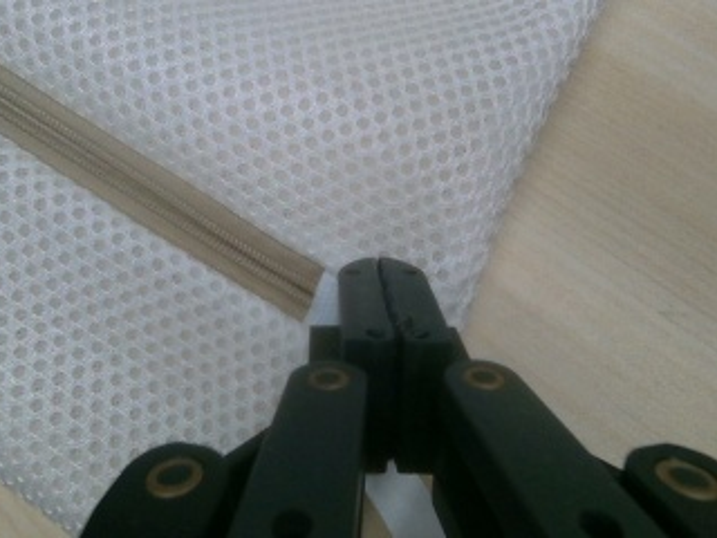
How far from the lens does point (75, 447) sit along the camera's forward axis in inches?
3.54

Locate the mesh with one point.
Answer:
(196, 135)

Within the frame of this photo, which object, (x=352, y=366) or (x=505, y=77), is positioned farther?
(x=505, y=77)

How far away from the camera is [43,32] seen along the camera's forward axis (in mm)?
108

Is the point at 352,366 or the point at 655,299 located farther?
the point at 655,299

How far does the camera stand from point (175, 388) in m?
0.092

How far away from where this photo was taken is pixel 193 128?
0.331ft

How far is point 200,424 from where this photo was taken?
0.090 meters

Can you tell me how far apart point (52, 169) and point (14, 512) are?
0.236 feet

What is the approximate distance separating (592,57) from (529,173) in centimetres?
3.7

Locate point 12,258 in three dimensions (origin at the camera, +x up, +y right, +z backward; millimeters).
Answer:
(2, -72, -96)

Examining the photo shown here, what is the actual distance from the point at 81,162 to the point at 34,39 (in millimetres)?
34

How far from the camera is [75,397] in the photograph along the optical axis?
91 millimetres

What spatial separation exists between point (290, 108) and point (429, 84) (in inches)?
1.16

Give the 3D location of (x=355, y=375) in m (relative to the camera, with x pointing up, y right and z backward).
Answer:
(-0.015, -0.001, -0.069)

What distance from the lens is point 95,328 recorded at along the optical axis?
0.309 ft

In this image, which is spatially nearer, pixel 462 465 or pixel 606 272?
pixel 462 465

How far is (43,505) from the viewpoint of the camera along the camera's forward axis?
9.2 centimetres
